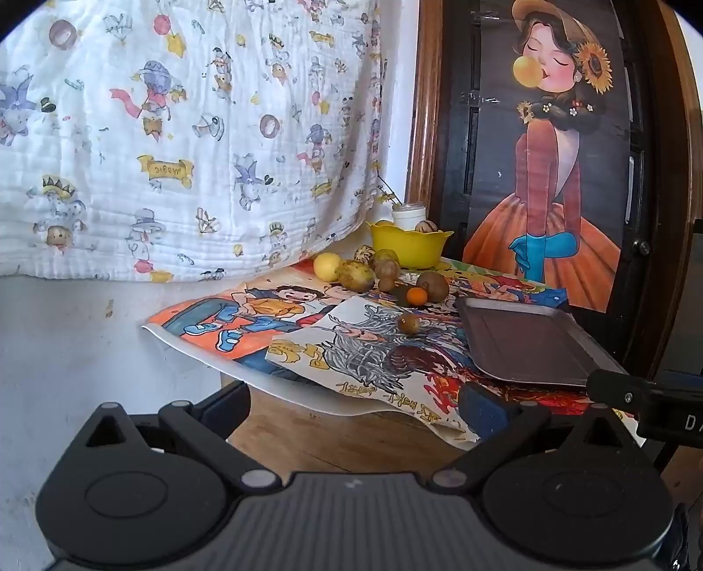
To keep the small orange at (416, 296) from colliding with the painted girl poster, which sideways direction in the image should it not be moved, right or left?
right
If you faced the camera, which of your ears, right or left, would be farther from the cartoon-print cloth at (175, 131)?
left
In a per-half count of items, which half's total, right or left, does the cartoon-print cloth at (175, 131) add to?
left
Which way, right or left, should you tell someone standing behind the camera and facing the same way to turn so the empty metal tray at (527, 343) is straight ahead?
right
